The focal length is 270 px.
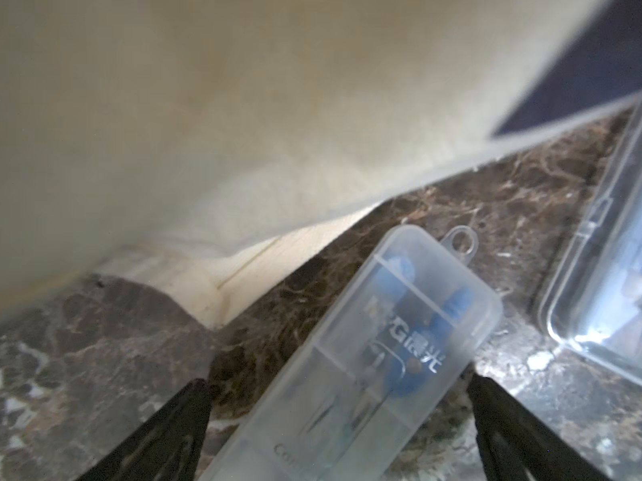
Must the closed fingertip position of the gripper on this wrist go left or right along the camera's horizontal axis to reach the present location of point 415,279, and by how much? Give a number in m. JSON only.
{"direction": "right", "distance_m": 0.026}

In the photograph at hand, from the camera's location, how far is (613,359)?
0.081 meters

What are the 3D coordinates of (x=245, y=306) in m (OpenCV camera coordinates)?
(-0.026, 0.021, 0.096)

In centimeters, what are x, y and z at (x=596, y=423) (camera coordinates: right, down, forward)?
(10.0, 6.2, 9.1)

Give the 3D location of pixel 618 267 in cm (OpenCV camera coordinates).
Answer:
(9.4, 0.8, 7.8)

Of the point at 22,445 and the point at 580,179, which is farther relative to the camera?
the point at 22,445

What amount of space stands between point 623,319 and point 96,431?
0.613 feet

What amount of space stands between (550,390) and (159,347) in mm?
143

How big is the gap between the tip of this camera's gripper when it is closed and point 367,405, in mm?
10

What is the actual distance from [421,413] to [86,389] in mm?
123

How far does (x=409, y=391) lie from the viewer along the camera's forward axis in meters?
0.093

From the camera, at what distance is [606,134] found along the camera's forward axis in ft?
0.285

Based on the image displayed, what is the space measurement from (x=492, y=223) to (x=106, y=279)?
0.141 meters

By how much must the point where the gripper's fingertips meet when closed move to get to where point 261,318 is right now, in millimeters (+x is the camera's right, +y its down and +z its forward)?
(-28, -24, 5)

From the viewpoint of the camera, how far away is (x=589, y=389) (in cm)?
9.0

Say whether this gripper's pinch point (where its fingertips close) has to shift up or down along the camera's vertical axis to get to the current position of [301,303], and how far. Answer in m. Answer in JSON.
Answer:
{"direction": "up", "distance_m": 0.029}

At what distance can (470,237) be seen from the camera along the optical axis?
9.2 cm

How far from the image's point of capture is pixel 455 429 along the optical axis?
95mm

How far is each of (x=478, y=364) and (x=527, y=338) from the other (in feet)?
0.064

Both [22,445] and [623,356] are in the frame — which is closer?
[623,356]

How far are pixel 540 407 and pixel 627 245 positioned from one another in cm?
5.9

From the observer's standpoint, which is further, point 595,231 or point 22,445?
point 22,445

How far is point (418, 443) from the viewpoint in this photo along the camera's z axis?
96 mm

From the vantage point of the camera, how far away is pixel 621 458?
9.0 cm

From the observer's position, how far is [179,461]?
0.085 meters
